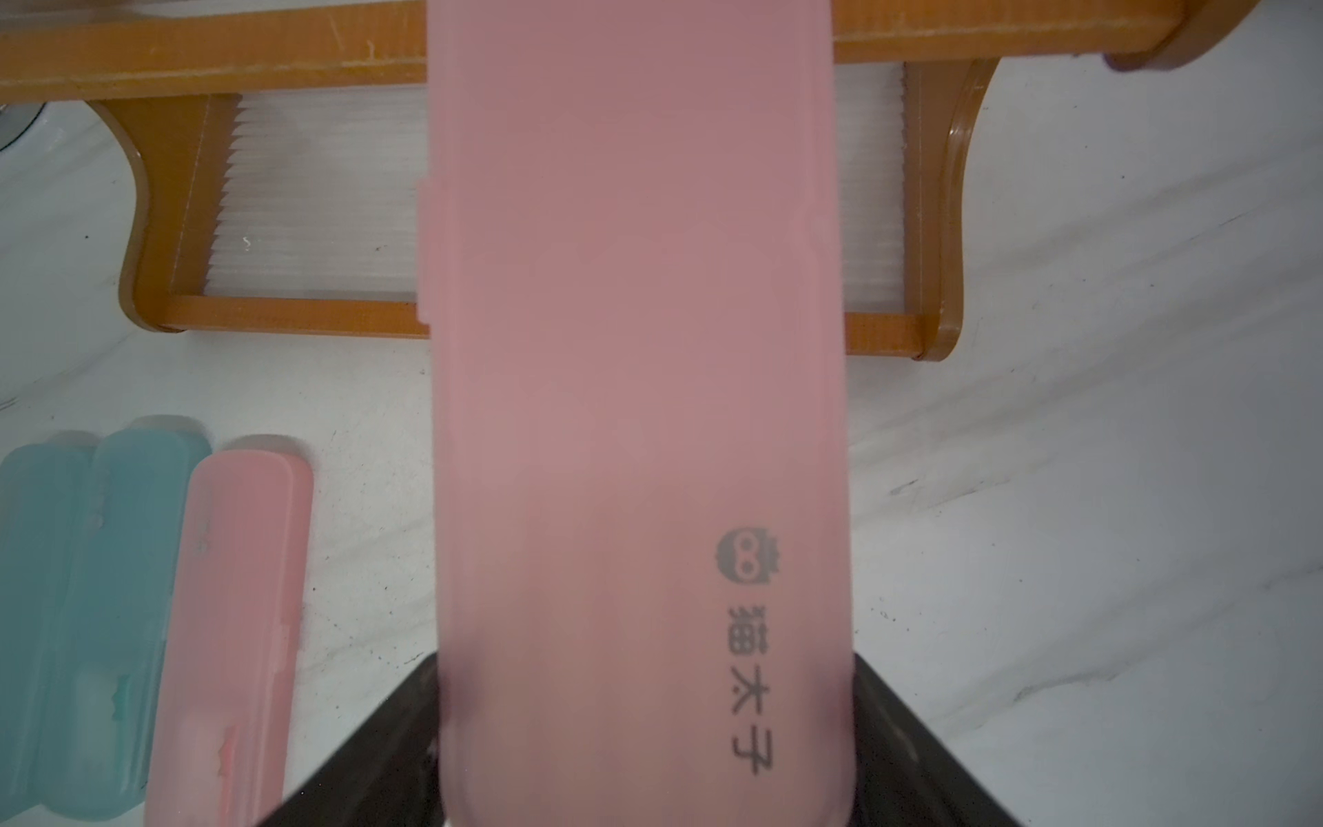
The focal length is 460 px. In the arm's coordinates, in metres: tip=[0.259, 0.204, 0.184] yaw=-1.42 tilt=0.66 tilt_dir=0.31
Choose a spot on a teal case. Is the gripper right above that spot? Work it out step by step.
Teal case: at (107, 652)
Going straight down, the gripper lands at: (687, 572)
Error right in the image ≈ -0.353 m
Error up in the image ≈ -0.051 m
Image right, in the arm's axes = (cos(yaw), sin(yaw)) = (cos(-1.42), sin(-1.42)) = (0.150, -0.989)
Image up, in the arm's axes = (-sin(yaw), cos(yaw)) = (0.989, 0.150)
Move = error right × image right + error up × image up = -0.353 × (0.150, -0.989) + (-0.051) × (0.989, 0.150) = (-0.103, 0.341) m
Goal = tip + move = (0.259, 0.204) + (-0.103, 0.341) = (0.156, 0.545) m
Length of the move = √((-0.103)² + 0.341²) = 0.356 m
Lined up (within 0.02 m)? 0.356 ≥ 0.02, so no
